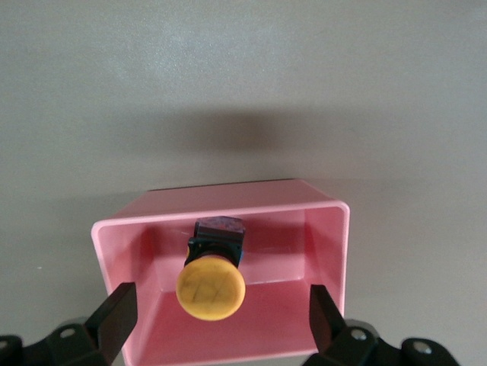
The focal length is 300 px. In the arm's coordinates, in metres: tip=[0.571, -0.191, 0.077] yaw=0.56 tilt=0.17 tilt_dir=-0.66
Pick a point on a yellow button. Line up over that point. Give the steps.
Yellow button: at (210, 286)
Going straight down, the gripper lands at: (226, 291)
Offset right in the image ~ -0.009 m
Offset up in the image ~ 0.003 m
Image right, in the arm's axes = (cos(yaw), sin(yaw)) = (cos(0.56), sin(0.56)) = (0.847, 0.531)
Image up, in the arm's axes = (-sin(yaw), cos(yaw)) = (-0.531, 0.847)
Move = offset right * image right + offset up * image up = -0.009 * (0.847, 0.531) + 0.003 * (-0.531, 0.847) = (-0.009, -0.002) m
Goal = tip + move = (0.571, -0.191) + (-0.009, -0.002) = (0.562, -0.193) m
Distance to move = sqrt((-0.009)**2 + (-0.002)**2) = 0.009 m
Lined up before the move (within 0.02 m)? 0.009 < 0.02, so yes
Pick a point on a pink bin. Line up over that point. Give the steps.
Pink bin: at (294, 243)
Going straight down, the gripper lands at: (226, 291)
Offset right in the image ~ 0.060 m
Offset up in the image ~ -0.016 m (as if seen from straight overhead; perspective puts the point's pixel above the landing spot)
Image right, in the arm's axes = (cos(yaw), sin(yaw)) = (cos(0.56), sin(0.56)) = (0.847, 0.531)
Image up, in the arm's axes = (-sin(yaw), cos(yaw)) = (-0.531, 0.847)
Move = offset right * image right + offset up * image up = 0.060 * (0.847, 0.531) + (-0.016) * (-0.531, 0.847) = (0.059, 0.018) m
Goal = tip + move = (0.571, -0.191) + (0.059, 0.018) = (0.630, -0.173) m
Distance to move = sqrt(0.059**2 + 0.018**2) = 0.062 m
Lined up before the move (within 0.02 m)? 0.062 >= 0.02, so no
